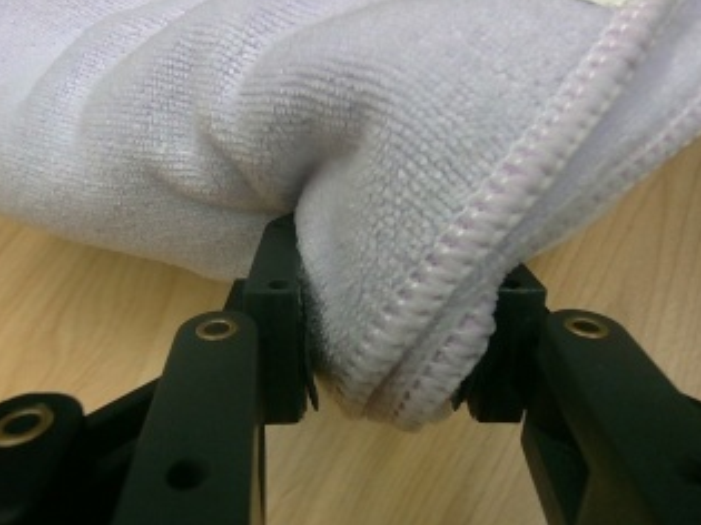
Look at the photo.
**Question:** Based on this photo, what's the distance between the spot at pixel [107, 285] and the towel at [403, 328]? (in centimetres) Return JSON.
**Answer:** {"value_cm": 14.2}

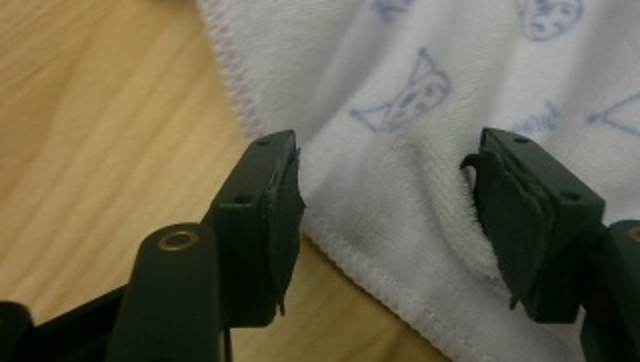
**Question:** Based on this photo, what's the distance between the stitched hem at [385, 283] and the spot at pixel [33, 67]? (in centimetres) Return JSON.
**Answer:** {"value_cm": 13.3}

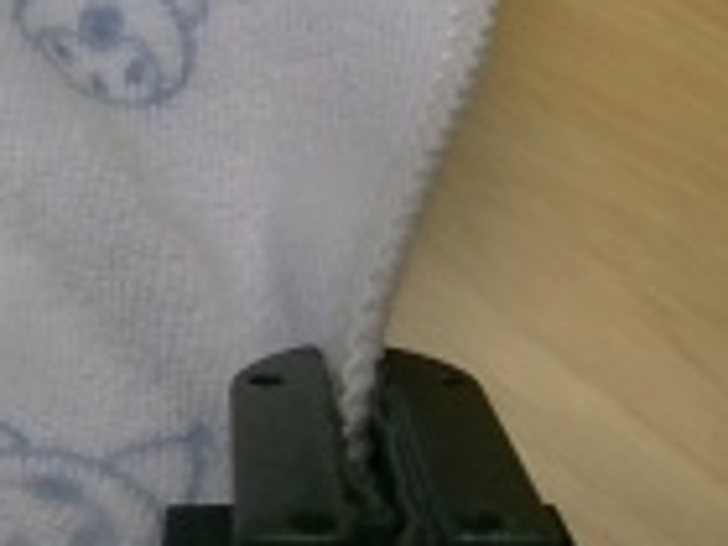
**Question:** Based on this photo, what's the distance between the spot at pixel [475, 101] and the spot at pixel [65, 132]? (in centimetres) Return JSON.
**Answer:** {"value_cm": 4.6}

